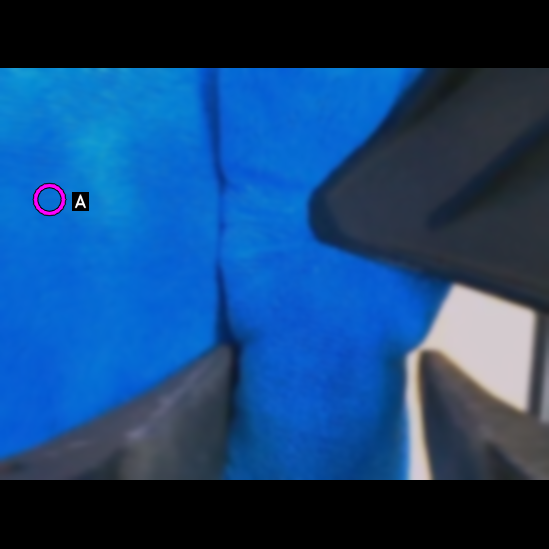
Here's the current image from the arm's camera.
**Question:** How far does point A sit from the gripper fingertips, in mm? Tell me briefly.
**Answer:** Estimated at 73 mm.

